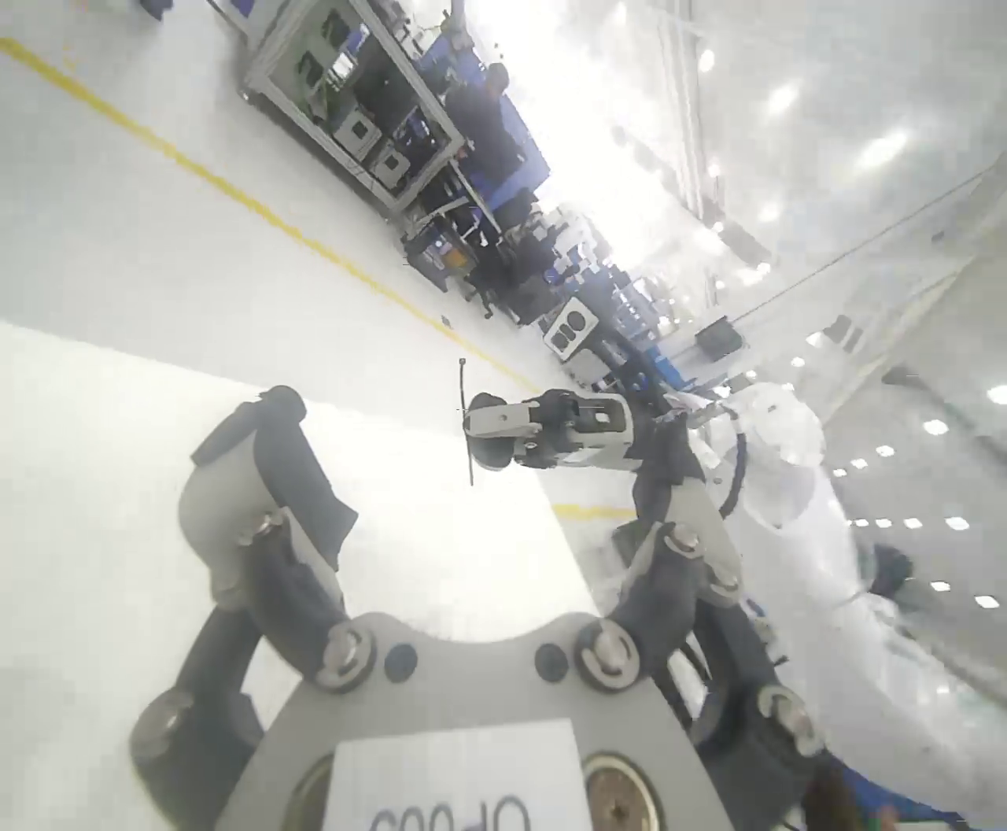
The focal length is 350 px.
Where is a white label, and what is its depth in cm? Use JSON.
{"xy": [512, 777], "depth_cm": 4.6}
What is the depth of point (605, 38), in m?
4.495
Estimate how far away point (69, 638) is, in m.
0.210
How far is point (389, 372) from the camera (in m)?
1.882
